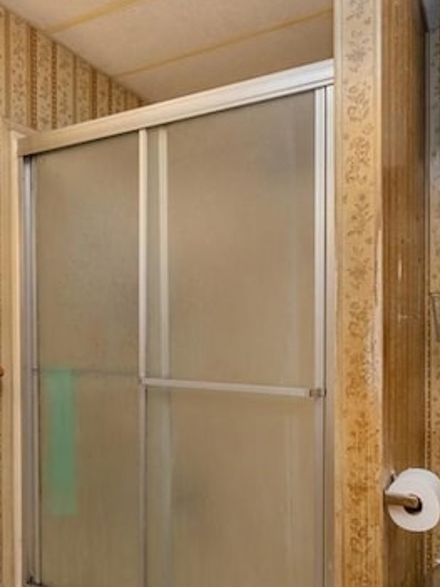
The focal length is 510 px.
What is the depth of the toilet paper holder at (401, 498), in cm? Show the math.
Edge pixels: (388, 481), (421, 510)
Real span ≈ 10.3 cm
Span in the image = √((421 - 388)² + (510 - 481)²) = 44 px
Depth = focal length · real span / span in the image = 510 · 10.3 / 44 = 119.4 cm
